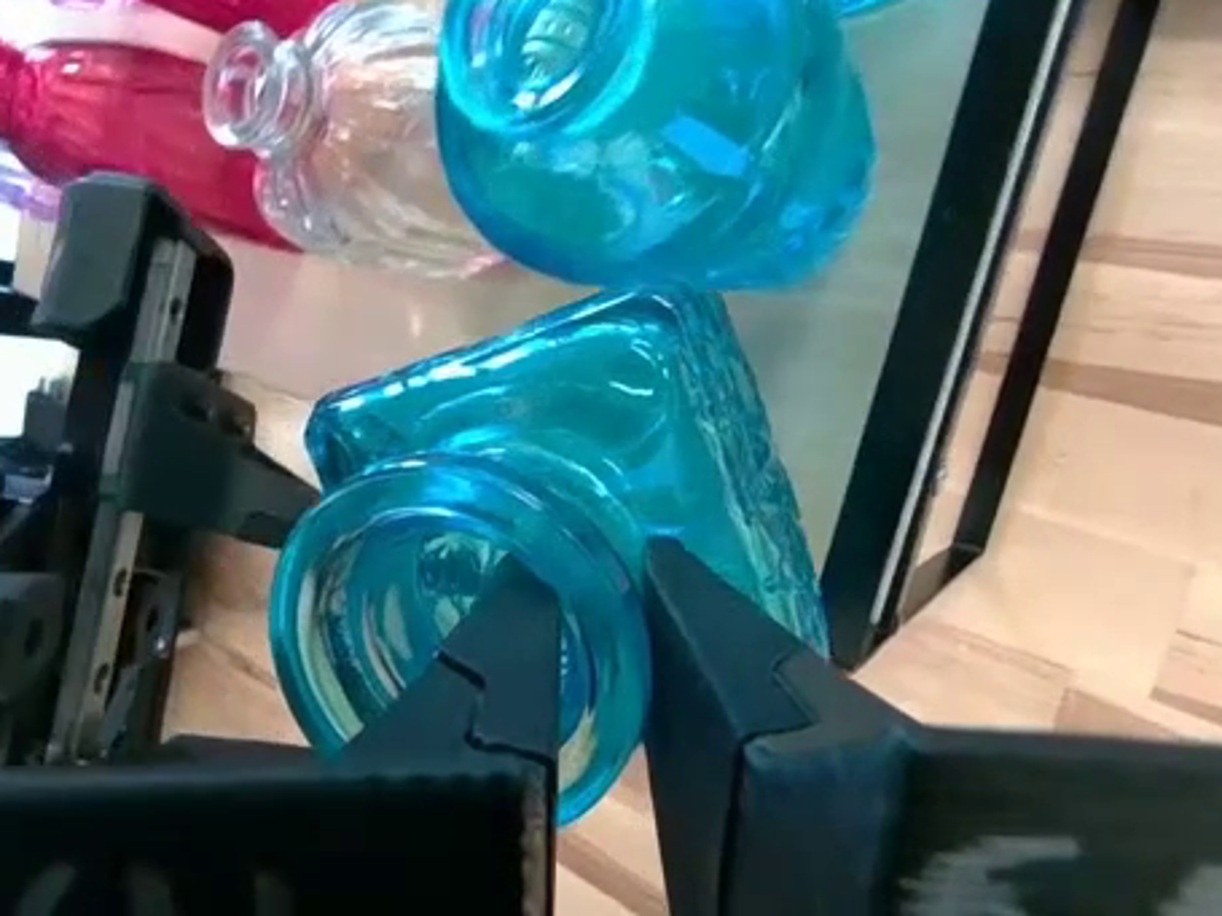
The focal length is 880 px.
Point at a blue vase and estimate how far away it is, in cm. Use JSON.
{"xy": [559, 444], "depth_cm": 11.5}
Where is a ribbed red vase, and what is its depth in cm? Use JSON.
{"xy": [89, 106], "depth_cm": 24.4}
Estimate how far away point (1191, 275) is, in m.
0.27
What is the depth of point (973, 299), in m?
0.15
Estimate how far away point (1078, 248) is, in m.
0.29
